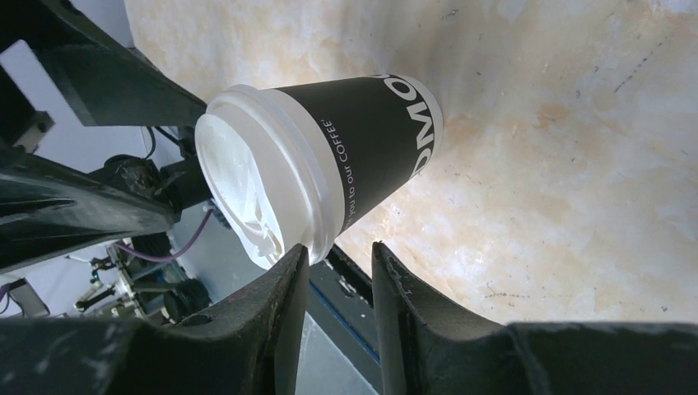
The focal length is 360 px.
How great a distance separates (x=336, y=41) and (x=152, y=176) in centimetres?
31.1

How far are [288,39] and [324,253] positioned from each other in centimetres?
20.4

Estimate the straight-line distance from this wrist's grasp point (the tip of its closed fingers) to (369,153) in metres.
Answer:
0.045

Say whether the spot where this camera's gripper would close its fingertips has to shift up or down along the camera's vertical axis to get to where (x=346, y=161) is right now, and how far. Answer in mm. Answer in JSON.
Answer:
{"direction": "up", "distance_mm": 36}

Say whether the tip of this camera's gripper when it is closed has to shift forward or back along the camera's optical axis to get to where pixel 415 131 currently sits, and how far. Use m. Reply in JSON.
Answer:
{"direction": "forward", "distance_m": 0.037}

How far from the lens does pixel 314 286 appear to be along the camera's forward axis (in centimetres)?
42.3

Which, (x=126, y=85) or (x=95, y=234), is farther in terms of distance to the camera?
(x=126, y=85)

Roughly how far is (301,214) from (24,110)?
174 millimetres

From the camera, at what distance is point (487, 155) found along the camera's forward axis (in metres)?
0.200

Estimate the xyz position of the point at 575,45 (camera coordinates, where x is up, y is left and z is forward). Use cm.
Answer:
(6.6, -9.7, 15.0)

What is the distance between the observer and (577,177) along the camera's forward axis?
17.0cm

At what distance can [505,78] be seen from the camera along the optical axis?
17.6 centimetres

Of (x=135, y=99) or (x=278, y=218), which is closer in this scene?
(x=278, y=218)

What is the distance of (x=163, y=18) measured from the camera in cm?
44.2

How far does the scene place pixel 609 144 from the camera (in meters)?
0.155

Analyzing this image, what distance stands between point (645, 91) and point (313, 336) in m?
0.440

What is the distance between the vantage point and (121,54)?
182mm

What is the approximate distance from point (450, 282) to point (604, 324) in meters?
0.238

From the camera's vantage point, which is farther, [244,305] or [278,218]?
[278,218]

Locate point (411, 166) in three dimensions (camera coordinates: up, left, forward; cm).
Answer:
(1.8, -3.2, 18.8)

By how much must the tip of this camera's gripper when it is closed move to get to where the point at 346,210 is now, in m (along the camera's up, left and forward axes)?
(0.016, -0.003, 0.002)

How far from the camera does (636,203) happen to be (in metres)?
0.157

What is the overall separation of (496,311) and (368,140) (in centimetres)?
15.8

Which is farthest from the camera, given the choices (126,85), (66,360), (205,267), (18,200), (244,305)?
(205,267)

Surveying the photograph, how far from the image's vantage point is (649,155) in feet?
0.481

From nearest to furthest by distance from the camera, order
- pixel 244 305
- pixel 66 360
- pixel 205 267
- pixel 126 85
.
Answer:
pixel 66 360 → pixel 244 305 → pixel 126 85 → pixel 205 267

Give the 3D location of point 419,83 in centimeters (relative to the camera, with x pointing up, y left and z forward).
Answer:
(6.8, -4.1, 20.8)
